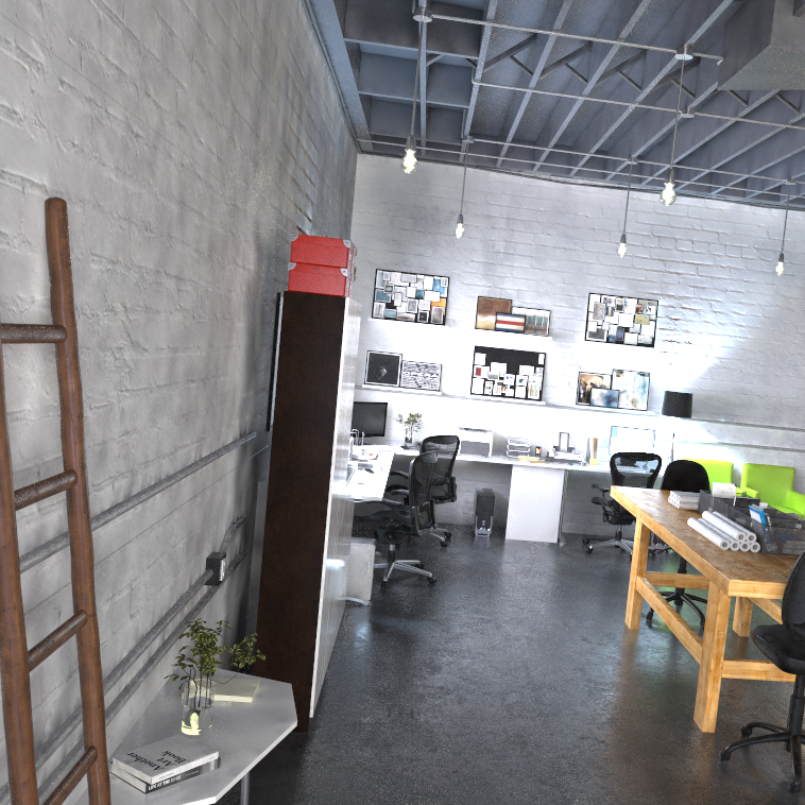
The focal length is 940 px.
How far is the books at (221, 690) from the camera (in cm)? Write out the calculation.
Opposite edges: (182, 688), (258, 688)
Actual size ≈ 28.2 cm
Size in the image = 258 − 182 = 76 px
Depth = focal length × actual size ÷ size in the image = 940 × 28.2 ÷ 76 = 348.8 cm
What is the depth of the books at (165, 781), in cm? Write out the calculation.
Opposite edges: (110, 766), (218, 766)
Actual size ≈ 32.2 cm
Size in the image = 218 − 110 = 108 px
Depth = focal length × actual size ÷ size in the image = 940 × 32.2 ÷ 108 = 280.3 cm
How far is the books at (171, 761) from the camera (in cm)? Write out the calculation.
Opposite edges: (118, 776), (210, 748)
Actual size ≈ 29.0 cm
Size in the image = √((210 − 118)² + (776 − 748)²) = 96 px
Depth = focal length × actual size ÷ size in the image = 940 × 29.0 ÷ 96 = 284.0 cm
